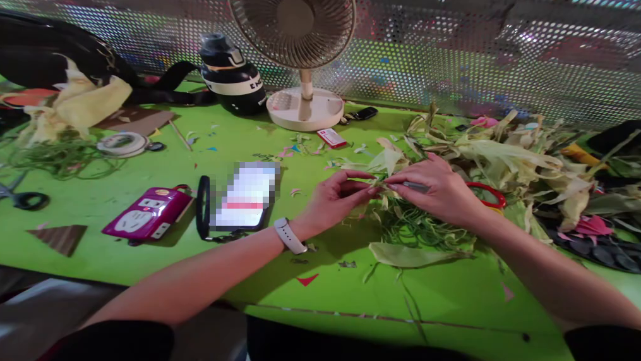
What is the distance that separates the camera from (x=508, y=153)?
0.304m

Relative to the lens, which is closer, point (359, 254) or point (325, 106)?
point (359, 254)

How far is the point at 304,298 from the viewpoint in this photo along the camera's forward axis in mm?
272

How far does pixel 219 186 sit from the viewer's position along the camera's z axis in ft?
1.331

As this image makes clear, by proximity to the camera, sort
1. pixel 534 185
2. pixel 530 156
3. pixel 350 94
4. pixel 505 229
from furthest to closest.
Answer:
pixel 350 94 → pixel 534 185 → pixel 530 156 → pixel 505 229

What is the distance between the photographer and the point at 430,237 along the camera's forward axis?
0.302 metres

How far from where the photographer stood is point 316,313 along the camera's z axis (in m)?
0.262

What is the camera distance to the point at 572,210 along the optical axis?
0.302 metres

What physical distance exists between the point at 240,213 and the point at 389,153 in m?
0.306

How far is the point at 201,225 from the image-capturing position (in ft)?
1.112

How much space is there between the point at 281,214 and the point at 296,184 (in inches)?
3.05

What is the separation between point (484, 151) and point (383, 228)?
0.848 feet

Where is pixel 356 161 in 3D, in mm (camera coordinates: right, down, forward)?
(78, -54, 412)

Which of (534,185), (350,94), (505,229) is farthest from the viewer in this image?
(350,94)

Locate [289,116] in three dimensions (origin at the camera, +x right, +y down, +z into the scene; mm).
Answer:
(-70, -197, 464)

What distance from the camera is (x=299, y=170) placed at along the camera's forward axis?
40.5 cm

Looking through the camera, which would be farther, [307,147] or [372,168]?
[307,147]

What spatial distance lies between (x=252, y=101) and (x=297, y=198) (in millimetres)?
321

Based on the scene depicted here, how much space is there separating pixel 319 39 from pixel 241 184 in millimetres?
378

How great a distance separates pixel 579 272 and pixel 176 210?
1.766 feet

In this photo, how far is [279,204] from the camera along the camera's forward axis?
1.187ft

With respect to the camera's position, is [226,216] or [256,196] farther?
[256,196]

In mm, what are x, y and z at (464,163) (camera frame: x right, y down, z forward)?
(308, -47, 388)
